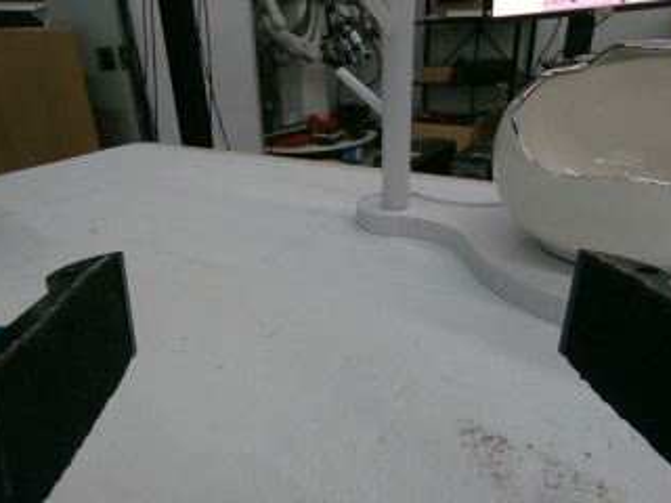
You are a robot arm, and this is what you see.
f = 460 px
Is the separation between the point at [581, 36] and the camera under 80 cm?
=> No
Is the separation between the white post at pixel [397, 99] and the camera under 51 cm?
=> Yes
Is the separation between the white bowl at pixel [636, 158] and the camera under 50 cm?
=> Yes
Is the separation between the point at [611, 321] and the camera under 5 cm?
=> No
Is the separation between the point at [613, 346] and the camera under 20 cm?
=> Yes
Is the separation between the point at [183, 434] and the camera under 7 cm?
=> No
